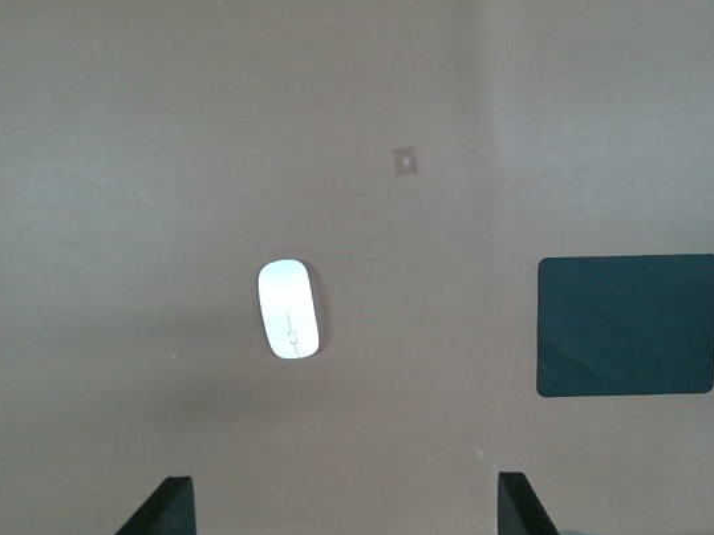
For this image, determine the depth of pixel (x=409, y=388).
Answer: 23.1 inches
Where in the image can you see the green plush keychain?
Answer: not visible
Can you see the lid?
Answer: no
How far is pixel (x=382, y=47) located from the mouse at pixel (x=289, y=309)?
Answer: 11.9 inches
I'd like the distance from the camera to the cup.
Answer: cup not visible
